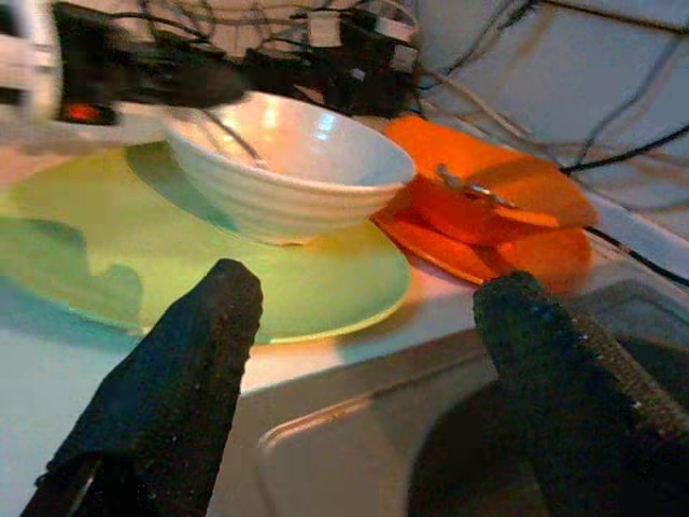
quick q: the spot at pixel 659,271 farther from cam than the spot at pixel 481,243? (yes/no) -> yes
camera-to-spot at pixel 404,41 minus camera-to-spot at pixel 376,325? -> 0.360 m
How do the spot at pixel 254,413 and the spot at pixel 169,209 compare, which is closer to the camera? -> the spot at pixel 254,413
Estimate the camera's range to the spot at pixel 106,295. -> 0.198 m
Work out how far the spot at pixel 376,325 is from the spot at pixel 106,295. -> 0.139 m
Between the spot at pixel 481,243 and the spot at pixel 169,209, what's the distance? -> 0.235 m
